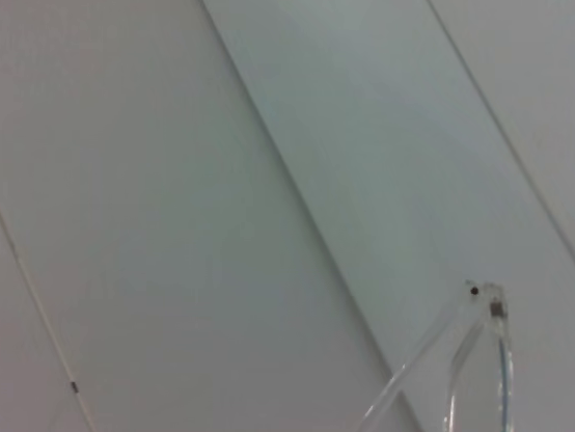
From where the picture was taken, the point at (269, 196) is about 83.6 centimetres away.
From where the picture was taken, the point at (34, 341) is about 70.8 centimetres away.
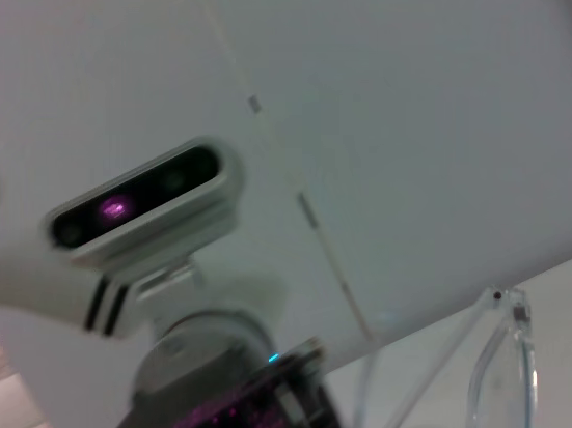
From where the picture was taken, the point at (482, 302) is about 72.0 centimetres away.
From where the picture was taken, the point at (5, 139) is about 65.9 centimetres away.
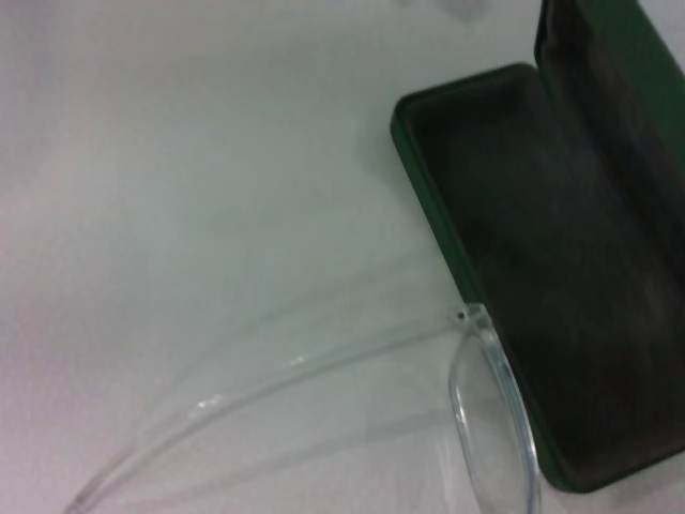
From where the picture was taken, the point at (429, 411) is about 23.9 centimetres away.
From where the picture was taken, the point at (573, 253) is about 26.4 centimetres away.
